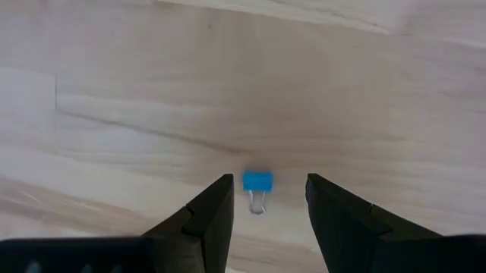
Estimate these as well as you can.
> What's the forward offset of the tiny blue block near x=258, y=182 from the fingertips along the tool axis (cm)?
1.3 cm
> In the camera on the hand, the tiny blue block near x=258, y=182 is how much up or down from the gripper center line (cm)?
0.8 cm down
> How far laterally do the gripper fingers have to travel to be aligned with the tiny blue block near x=258, y=182 (cm)?
0.3 cm to the left
